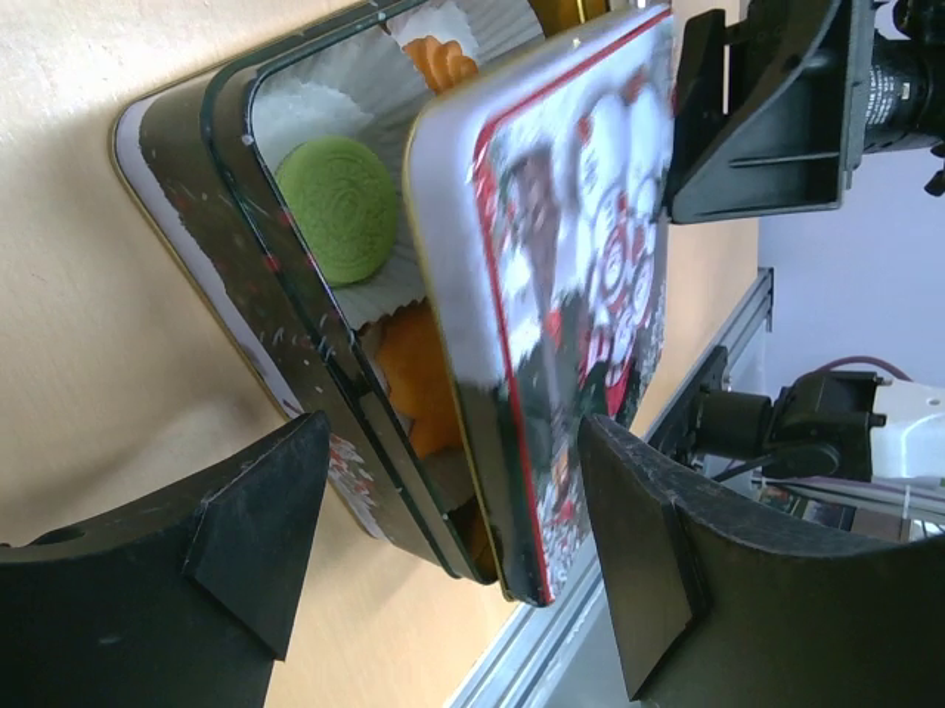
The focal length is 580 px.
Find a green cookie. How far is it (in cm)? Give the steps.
Position in the image: (340, 192)
Edges: (314, 140), (377, 267)
Apparent size = sqrt((377 - 314)^2 + (267 - 140)^2) = 142 px
Real size ≈ 4.2 cm
Distance = focal length * real size / apparent size = 580 * 4.2 / 142 = 17.2 cm
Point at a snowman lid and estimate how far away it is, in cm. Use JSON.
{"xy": [536, 165], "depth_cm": 13.8}
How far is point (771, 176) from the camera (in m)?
0.260
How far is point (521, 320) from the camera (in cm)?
14.2
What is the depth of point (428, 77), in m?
0.191
